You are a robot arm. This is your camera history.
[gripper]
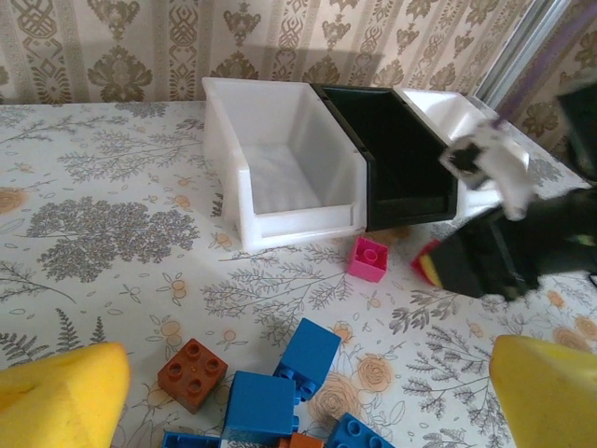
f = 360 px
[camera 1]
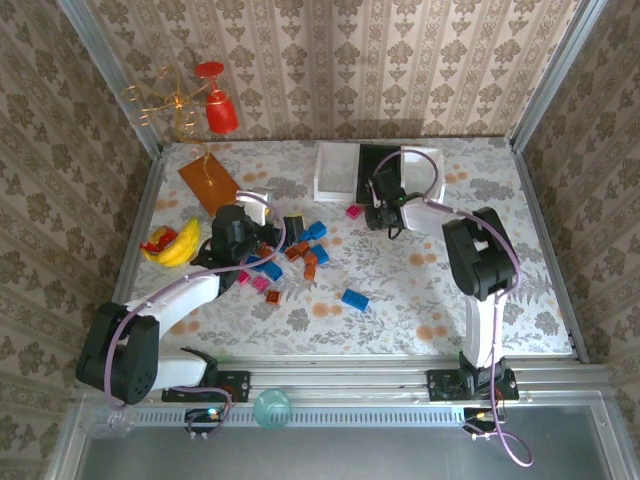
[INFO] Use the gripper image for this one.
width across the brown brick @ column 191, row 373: 3.3 cm
